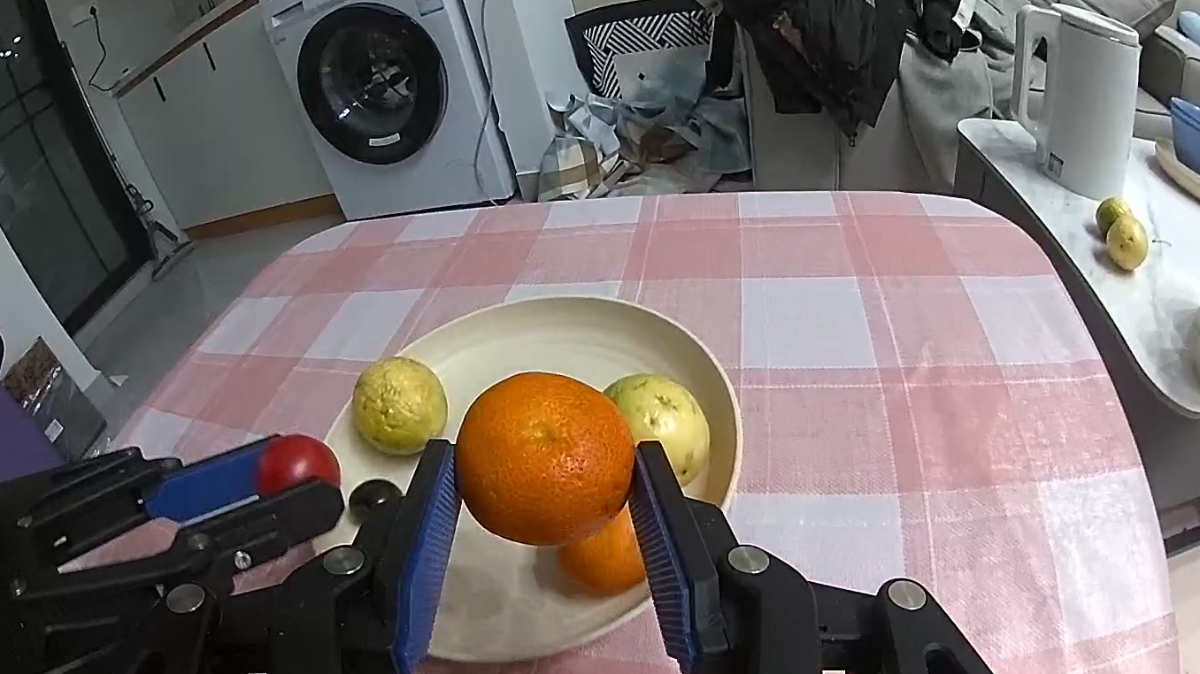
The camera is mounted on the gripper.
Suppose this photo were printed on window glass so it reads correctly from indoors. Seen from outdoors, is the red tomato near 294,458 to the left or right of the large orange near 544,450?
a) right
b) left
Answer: a
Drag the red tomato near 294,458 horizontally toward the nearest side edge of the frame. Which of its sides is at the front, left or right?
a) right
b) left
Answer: b
